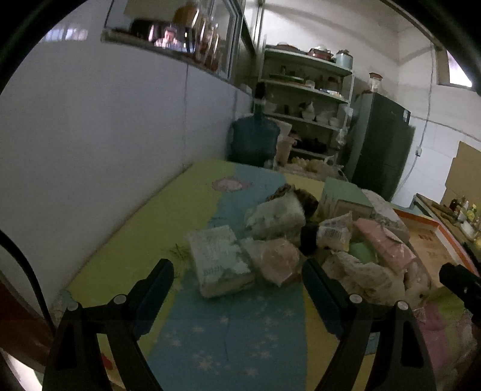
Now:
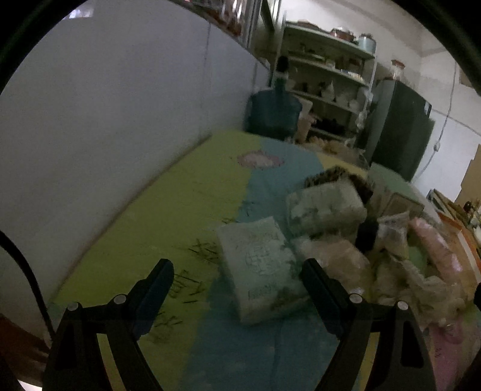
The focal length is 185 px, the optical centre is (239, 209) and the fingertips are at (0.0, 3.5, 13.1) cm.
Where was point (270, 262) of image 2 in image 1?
[220, 252]
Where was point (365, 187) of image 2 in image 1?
[310, 199]
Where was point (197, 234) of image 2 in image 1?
[176, 240]
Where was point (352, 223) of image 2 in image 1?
[294, 227]
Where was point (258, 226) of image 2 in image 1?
[216, 231]
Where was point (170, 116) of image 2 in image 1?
[157, 150]
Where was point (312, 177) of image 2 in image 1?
[271, 195]
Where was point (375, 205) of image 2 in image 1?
[326, 212]
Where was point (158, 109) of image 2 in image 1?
[148, 145]
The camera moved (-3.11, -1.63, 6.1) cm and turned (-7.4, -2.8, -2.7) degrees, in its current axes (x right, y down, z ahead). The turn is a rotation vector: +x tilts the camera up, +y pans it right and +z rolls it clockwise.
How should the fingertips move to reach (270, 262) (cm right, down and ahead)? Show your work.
In image 1: (220, 252)
Lens distortion: small
With the camera's turn undone = (220, 252) rotated by (7.4, 2.8, 2.7) degrees = (228, 227)
Parallax in x = 228 - 270 = -42 px
Pixels from centre = 228 - 239 = -11 px
Depth = (focal length * move right - pixels from centre * move ahead) / parallax = (185 * (-3.11) - (-11) * 6.1) / (-42) = (-575.35 - (-67.1)) / (-42) = -508.25 / (-42) = 12.1 cm
Right of the camera: about 2.1 cm
Down from the camera: about 3.6 cm
Offset = (right, down, depth) - fingertips = (2.1, 3.6, 12.1) - (0.0, 3.5, 13.1) = (2.1, 0.1, -1.0) cm
Would the fingertips close on that exact spot? maybe
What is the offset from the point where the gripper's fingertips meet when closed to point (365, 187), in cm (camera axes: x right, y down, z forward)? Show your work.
In image 1: (310, 199)
Lens distortion: too large to triangulate
Depth by eye: about 16.9 cm
Right of the camera: about 14.0 cm
Down from the camera: about -2.4 cm
Offset = (right, down, depth) - fingertips = (14.0, -2.4, 16.9) - (0.0, 3.5, 13.1) = (14.0, -5.9, 3.8) cm
Would the fingertips close on that exact spot? no
